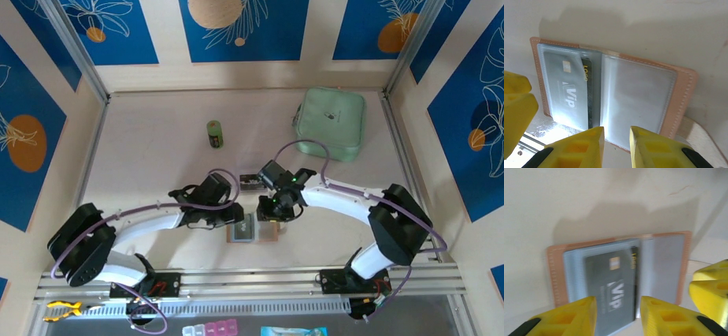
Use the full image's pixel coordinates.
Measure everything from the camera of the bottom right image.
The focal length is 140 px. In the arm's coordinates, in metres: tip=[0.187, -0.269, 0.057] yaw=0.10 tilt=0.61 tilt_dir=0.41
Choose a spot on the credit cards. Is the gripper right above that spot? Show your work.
Credit cards: at (609, 285)
Going straight down, the gripper lands at: (599, 285)
Gap right in the image ≈ 0.010 m
Gap up in the image ≈ -0.003 m
Image right, in the arm's axes = (cos(yaw), sin(yaw)) = (cos(0.10), sin(0.10)) = (0.995, 0.100)
Image up, in the arm's axes = (-sin(yaw), cos(yaw)) = (-0.100, 0.995)
Move = gap right * image right + gap up * image up = 0.010 * (0.995, 0.100) + (-0.003) * (-0.100, 0.995) = (0.010, -0.002) m
Target = tip + move = (0.187, -0.269) + (0.010, -0.002) = (0.197, -0.271) m
Length of the move = sqrt(0.010^2 + (-0.002)^2) = 0.010 m
Lined up (within 0.02 m)? 0.010 < 0.02, so yes
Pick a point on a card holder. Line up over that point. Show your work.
Card holder: at (556, 269)
Going straight down, the gripper lands at: (599, 285)
Gap right in the image ≈ -0.030 m
Gap up in the image ≈ 0.018 m
Image right, in the arm's axes = (cos(yaw), sin(yaw)) = (cos(0.10), sin(0.10)) = (0.995, 0.100)
Image up, in the arm's axes = (-sin(yaw), cos(yaw)) = (-0.100, 0.995)
Move = gap right * image right + gap up * image up = -0.030 * (0.995, 0.100) + 0.018 * (-0.100, 0.995) = (-0.032, 0.015) m
Target = tip + move = (0.187, -0.269) + (-0.032, 0.015) = (0.155, -0.254) m
Length of the move = sqrt((-0.032)^2 + 0.015^2) = 0.035 m
Lined up before moving (within 0.02 m)? 0.035 >= 0.02, so no
